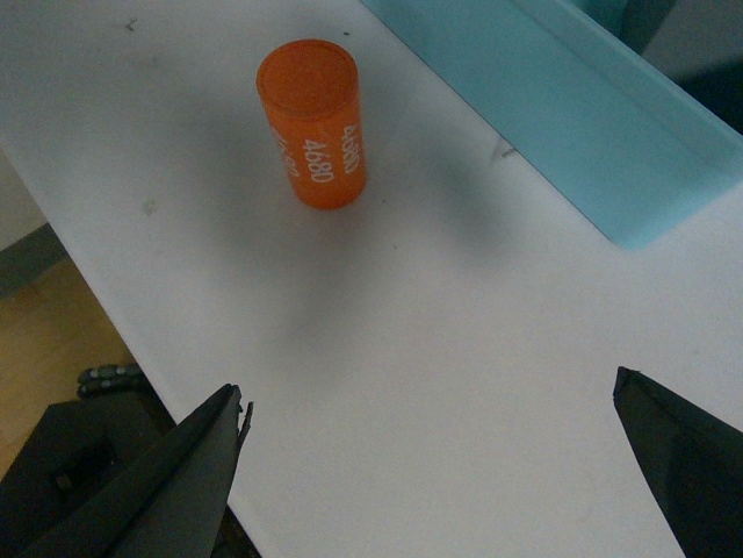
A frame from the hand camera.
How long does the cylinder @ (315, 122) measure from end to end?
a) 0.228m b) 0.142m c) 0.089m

c) 0.089m

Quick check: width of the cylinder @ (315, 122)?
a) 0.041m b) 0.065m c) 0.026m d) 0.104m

a) 0.041m

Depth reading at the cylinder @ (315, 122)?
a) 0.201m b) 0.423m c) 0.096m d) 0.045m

a) 0.201m

